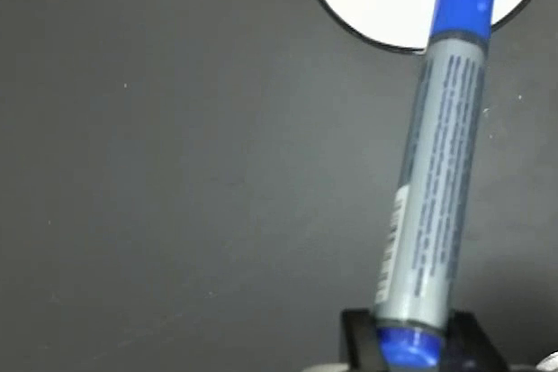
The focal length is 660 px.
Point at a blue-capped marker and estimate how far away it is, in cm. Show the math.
Location: (419, 264)
Edge pixels: (405, 152), (470, 163)
Size in the image = sqrt((470 - 405)**2 + (163 - 152)**2) = 66 px
Actual size ~ 1.7 cm
Depth = focal length * actual size / size in the image = 660 * 1.7 / 66 = 17.0 cm
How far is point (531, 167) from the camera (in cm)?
37.2
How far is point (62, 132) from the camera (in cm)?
38.2
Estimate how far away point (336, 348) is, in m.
0.467
